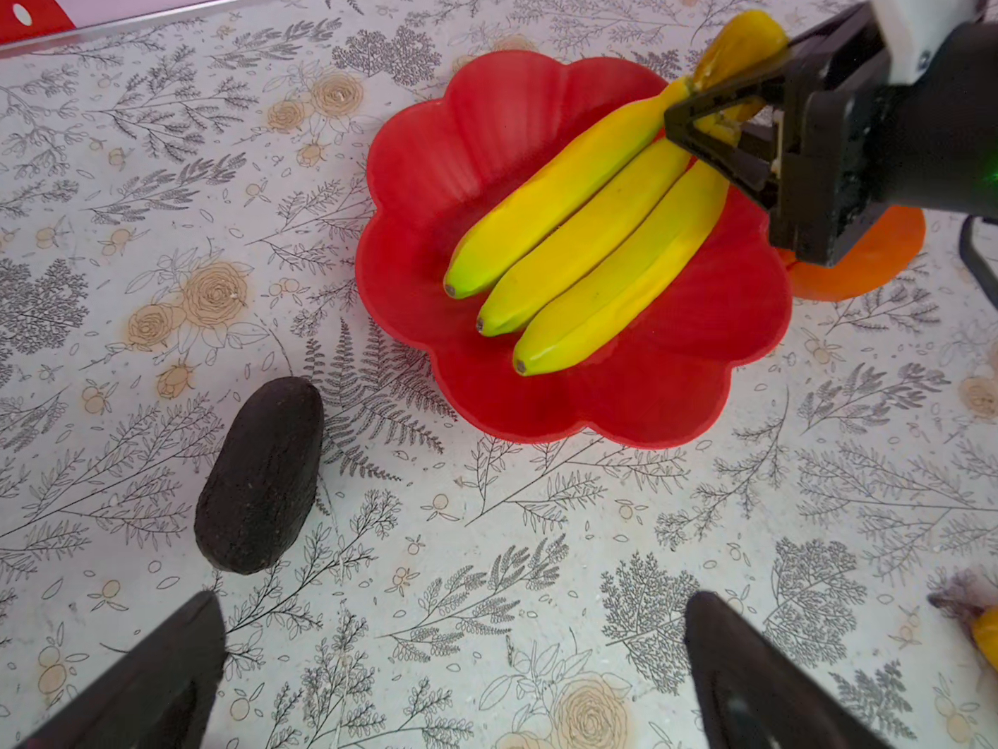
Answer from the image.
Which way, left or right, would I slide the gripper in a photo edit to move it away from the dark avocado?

right

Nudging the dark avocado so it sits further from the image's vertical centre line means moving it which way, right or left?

left

